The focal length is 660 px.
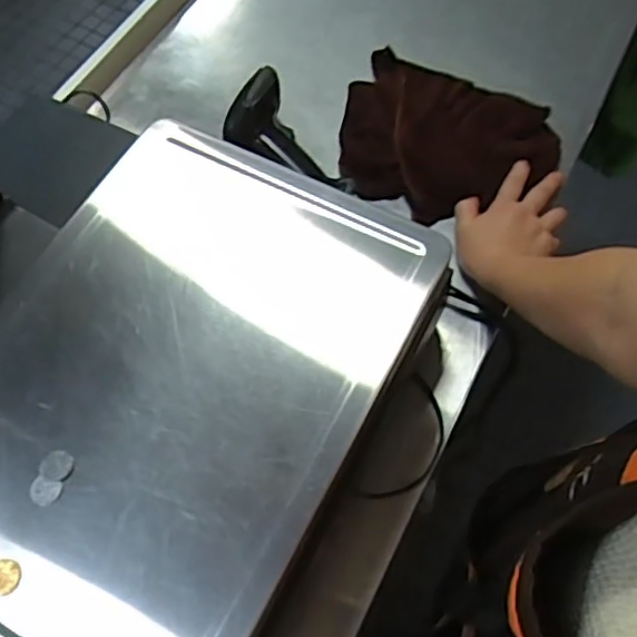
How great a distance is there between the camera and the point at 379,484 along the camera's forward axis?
55.2cm

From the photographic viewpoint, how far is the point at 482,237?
1.975ft

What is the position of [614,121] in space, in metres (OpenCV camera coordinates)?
(0.477, -0.317, 1.065)

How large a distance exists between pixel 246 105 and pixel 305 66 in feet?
0.44

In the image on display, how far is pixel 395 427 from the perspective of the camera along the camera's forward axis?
57.3 centimetres

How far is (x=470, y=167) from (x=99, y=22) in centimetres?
163.7

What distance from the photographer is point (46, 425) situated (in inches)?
16.38

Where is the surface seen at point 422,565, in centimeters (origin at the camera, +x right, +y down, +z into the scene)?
(19.5, 46.1, 123.4)

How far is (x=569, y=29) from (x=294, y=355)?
0.60 m

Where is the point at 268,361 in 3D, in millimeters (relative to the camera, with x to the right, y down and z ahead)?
(-32, 28, 432)

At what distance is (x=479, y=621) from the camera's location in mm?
489

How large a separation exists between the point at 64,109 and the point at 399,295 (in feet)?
1.21

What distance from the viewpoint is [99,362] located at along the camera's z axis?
0.43 metres

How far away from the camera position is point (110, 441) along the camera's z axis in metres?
0.41

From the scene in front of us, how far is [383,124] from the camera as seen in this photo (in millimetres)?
681

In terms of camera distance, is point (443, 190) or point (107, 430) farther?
point (443, 190)

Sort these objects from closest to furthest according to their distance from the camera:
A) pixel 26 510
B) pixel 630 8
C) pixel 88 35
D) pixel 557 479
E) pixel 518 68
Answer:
pixel 26 510
pixel 557 479
pixel 518 68
pixel 630 8
pixel 88 35

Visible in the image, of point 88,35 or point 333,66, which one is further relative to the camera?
point 88,35

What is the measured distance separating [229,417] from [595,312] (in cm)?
23.8

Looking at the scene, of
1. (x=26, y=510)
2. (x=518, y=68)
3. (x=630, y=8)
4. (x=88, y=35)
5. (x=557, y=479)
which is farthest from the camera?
(x=88, y=35)

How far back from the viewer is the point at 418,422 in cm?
57.8

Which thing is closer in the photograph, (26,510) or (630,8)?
(26,510)

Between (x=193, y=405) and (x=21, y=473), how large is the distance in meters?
0.11
